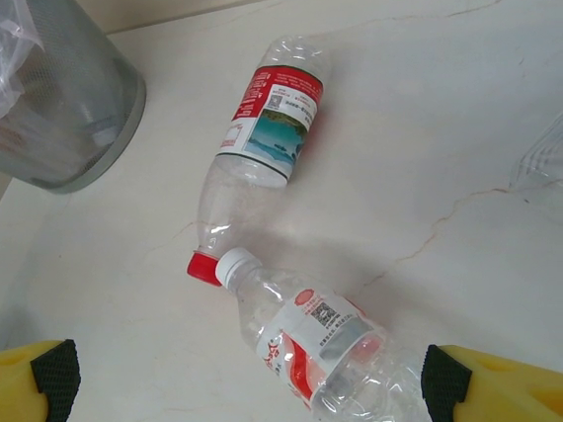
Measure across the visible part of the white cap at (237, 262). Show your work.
Actual size ≈ 3.1 cm
Endpoints: (217, 279), (250, 253)
Size in pixels = √((250 − 217)² + (279 − 253)²) = 42 px
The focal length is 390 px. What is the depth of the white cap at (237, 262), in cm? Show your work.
Depth = focal length × actual size / size in pixels = 390 × 3.1 / 42 = 28.8 cm
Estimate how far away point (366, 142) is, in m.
0.323
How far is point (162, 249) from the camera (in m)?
0.392
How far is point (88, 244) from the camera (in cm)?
45.5
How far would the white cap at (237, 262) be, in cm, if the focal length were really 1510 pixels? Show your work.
Depth = focal length × actual size / size in pixels = 1510 × 3.1 / 42 = 111.5 cm
